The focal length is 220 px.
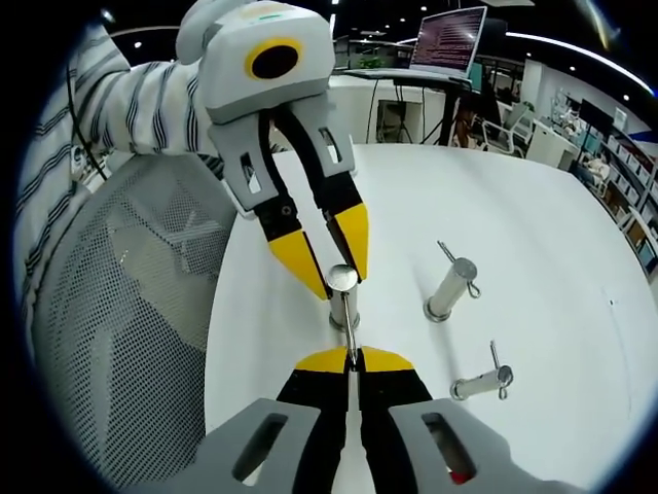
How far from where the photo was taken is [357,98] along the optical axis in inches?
57.87

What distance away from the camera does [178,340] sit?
6.87 inches

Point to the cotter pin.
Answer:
[352, 331]

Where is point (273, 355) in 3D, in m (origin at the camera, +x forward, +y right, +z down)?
(0.159, -0.056, 0.085)

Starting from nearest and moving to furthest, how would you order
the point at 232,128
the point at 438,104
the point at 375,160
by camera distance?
the point at 232,128, the point at 375,160, the point at 438,104

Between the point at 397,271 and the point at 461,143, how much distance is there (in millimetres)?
2331

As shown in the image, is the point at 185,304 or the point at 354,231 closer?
the point at 354,231

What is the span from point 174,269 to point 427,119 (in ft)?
6.707

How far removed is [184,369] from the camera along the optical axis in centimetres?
16.4

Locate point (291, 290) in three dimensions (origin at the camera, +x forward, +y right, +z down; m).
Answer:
(0.201, -0.048, 0.037)

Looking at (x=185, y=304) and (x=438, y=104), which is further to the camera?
(x=438, y=104)

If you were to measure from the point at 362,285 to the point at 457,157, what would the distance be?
0.388 meters

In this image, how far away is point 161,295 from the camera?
17.3cm

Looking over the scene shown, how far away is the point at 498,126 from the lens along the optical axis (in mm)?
1388

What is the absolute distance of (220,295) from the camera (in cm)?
19.6

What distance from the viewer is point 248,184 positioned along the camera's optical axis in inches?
4.40

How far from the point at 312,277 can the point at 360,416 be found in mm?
110

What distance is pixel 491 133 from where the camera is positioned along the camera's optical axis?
1508 mm
